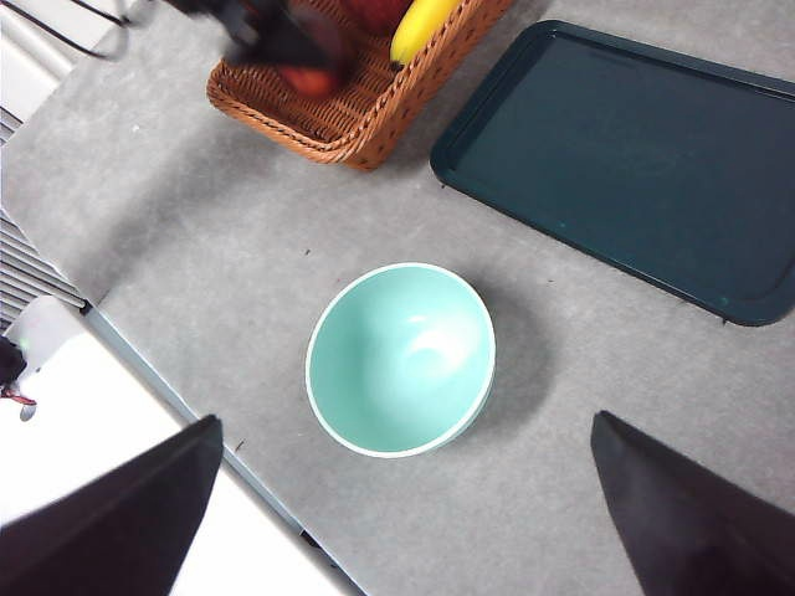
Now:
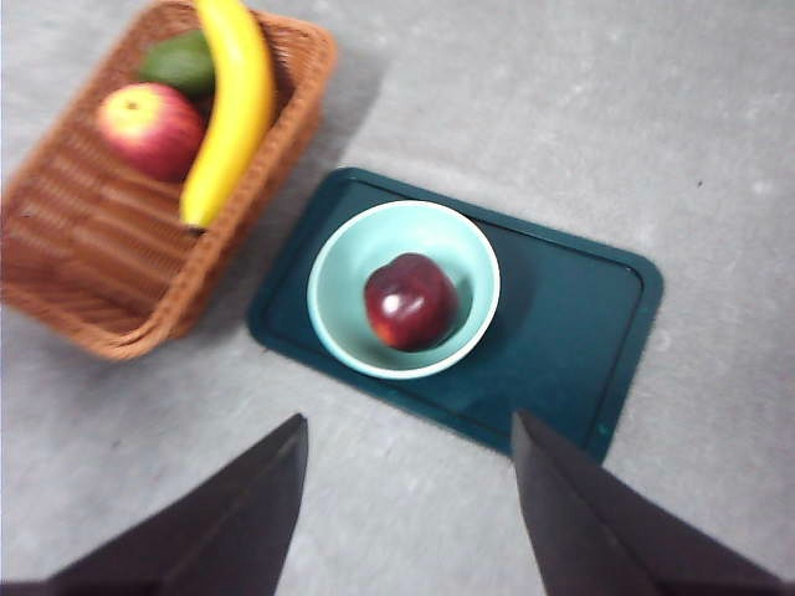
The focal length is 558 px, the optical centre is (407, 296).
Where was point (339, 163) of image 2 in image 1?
[541, 19]
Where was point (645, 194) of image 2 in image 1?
out of view
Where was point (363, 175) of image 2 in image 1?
[565, 27]
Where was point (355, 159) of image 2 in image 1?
[558, 14]
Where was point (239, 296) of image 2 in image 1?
[426, 138]
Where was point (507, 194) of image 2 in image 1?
[721, 45]
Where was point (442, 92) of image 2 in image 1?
out of view
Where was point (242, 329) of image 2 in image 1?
[425, 166]
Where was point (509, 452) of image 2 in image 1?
[683, 288]
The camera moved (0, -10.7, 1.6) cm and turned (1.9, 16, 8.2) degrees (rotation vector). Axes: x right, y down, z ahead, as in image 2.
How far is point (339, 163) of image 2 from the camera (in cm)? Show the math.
Same point in image 1: (541, 19)
Lens distortion: small
Corrected for the turn = (541, 19) rotated by (-1.9, -16, -8.2) degrees = (344, 42)
Parallax in y = 42 − 163 = -121 px
Pixels from centre = 42 − 296 = -254 px
Depth = (focal length × move down − pixels from centre × move ahead) ÷ parallax = (558 × (-10.7) − (-254) × 1.6) ÷ (-121) = (-5970.6 − (-406.4)) ÷ (-121) = -5564.2 ÷ (-121) = 46.0 cm
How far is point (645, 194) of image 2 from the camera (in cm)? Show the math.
Same point in image 1: out of view, so can't triangulate
Depth by eye ≈ 41.0 cm
